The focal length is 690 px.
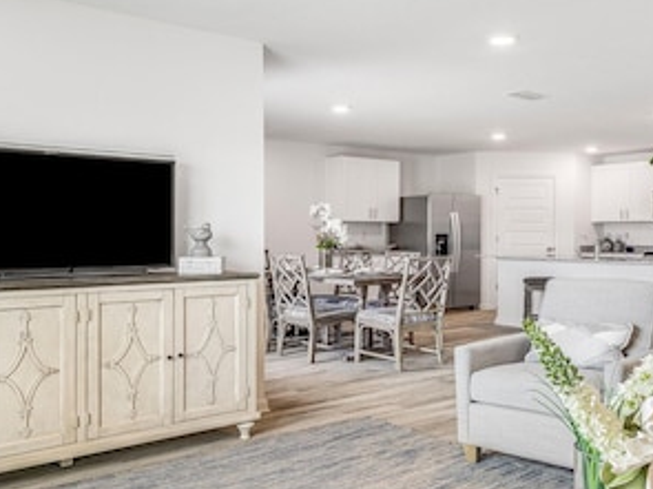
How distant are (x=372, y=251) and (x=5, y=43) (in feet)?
22.4

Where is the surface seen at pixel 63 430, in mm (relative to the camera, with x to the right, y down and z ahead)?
(-1242, 885, 3412)

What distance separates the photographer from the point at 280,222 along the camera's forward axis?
925 centimetres

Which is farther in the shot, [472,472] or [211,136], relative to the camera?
[211,136]

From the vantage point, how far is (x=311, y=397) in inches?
195

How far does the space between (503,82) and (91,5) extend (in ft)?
10.6

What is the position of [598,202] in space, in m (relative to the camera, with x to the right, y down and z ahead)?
(4.13, -0.64, 10.22)

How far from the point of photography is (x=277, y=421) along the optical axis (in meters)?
4.35

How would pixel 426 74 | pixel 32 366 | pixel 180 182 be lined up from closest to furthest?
pixel 32 366 → pixel 180 182 → pixel 426 74

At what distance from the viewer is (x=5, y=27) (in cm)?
368

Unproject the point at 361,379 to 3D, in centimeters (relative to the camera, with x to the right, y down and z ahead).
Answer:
(29, 107, 549)

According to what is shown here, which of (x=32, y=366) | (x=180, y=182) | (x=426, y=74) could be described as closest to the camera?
(x=32, y=366)

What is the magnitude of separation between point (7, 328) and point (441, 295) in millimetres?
3914

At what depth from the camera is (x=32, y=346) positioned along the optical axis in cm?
332

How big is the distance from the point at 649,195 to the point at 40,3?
843 cm

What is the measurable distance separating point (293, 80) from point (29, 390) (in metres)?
3.27

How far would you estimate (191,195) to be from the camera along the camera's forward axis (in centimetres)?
428

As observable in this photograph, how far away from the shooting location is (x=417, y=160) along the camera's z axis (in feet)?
36.0

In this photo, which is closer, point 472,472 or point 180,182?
point 472,472

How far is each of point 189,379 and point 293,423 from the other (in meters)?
0.82

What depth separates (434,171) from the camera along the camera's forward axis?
35.7 ft

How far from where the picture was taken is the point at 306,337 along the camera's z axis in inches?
294
